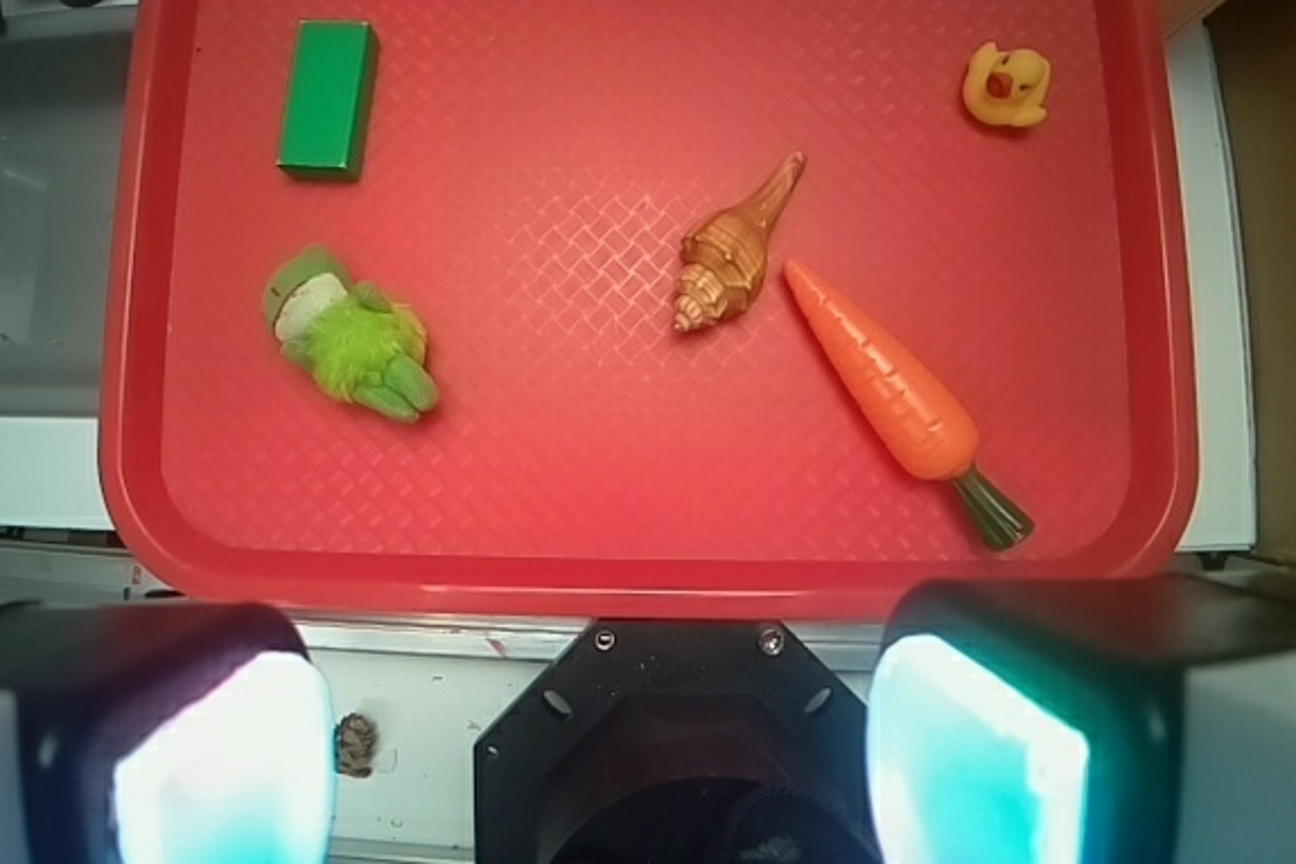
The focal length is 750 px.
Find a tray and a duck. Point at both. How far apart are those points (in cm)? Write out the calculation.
Tray: pixel (633, 531), depth ~ 27.1 cm
Duck: pixel (1003, 86), depth ~ 27.5 cm
Offset in the image plane ~ 22.1 cm
Depth offset = 27.5 - 27.1 = 0.4 cm
Straight-line distance = sqrt(offset in the image plane**2 + depth offset**2) = sqrt(22.1**2 + 0.4**2) = 22.1 cm
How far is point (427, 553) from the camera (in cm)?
27.5
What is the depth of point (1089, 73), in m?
0.283
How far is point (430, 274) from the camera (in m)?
0.284
